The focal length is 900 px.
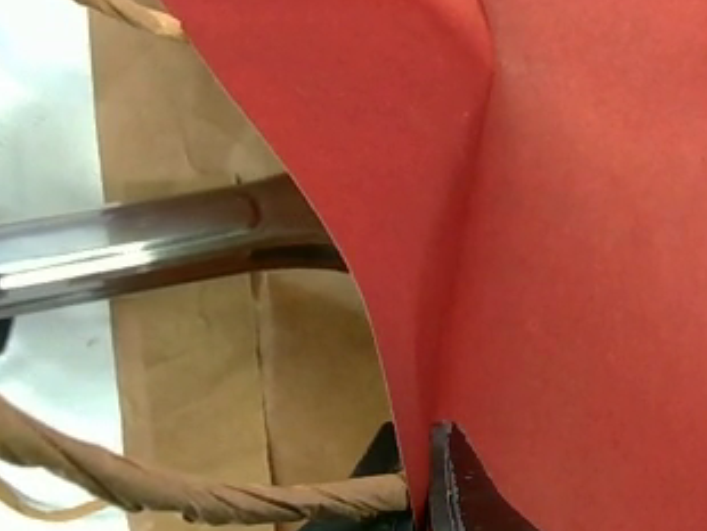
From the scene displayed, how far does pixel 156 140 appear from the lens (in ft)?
1.180

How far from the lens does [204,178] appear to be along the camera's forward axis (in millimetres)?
351

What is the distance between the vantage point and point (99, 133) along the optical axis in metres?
0.363

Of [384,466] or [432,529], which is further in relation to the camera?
[384,466]

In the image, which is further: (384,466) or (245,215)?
(245,215)

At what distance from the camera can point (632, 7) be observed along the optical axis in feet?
0.844

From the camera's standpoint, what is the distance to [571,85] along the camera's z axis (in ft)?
0.833

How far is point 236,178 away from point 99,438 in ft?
0.355

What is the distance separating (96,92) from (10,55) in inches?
1.62

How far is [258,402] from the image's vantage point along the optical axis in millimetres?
322

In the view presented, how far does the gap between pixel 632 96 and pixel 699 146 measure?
0.024m

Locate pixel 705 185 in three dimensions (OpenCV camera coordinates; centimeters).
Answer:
(10.0, -2.3, 24.8)

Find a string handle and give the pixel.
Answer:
(21, 420)

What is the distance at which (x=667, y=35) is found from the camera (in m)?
0.256

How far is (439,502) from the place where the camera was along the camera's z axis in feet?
0.347

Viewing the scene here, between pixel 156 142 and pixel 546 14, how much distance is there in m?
0.168

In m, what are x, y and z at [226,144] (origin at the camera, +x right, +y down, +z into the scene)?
(-0.048, -0.046, 0.354)
